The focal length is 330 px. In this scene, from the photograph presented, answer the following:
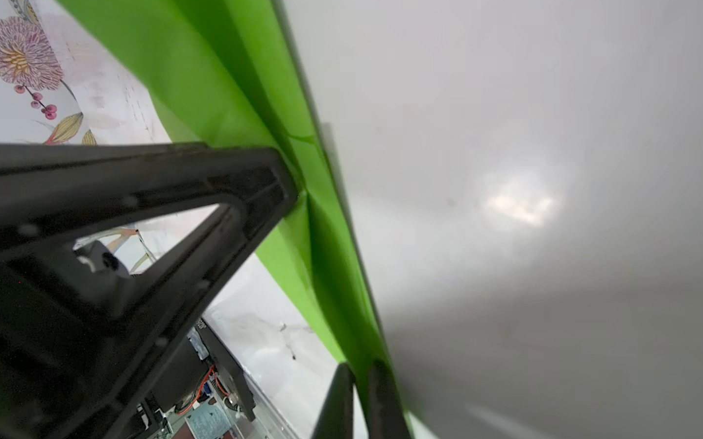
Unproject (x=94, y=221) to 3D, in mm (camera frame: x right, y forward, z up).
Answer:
(-49, 65, 0)

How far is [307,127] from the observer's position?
7.0 centimetres

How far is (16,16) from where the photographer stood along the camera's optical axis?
44.3cm

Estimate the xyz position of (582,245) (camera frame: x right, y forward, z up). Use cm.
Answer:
(2.9, 4.1, -0.3)

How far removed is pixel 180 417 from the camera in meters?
0.372

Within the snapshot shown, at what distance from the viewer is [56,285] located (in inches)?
3.20

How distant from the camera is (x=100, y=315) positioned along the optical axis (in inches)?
3.47

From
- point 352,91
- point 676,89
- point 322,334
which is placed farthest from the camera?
point 322,334

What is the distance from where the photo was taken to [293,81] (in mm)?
66

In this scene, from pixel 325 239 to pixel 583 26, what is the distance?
65mm

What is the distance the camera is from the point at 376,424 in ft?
0.238

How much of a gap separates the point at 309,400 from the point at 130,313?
0.107 metres

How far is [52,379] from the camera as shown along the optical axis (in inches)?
3.00

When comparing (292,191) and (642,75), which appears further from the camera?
(292,191)

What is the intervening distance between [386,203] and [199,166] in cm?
4.0

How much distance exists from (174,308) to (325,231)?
0.040m

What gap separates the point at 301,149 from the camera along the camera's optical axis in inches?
2.95

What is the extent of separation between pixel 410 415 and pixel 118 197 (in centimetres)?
8.9

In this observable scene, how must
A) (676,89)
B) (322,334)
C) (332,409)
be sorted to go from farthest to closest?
(322,334)
(332,409)
(676,89)

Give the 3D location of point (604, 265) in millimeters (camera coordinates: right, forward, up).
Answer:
(31, 40, -5)

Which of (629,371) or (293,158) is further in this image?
(293,158)

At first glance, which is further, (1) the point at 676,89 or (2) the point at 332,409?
(2) the point at 332,409
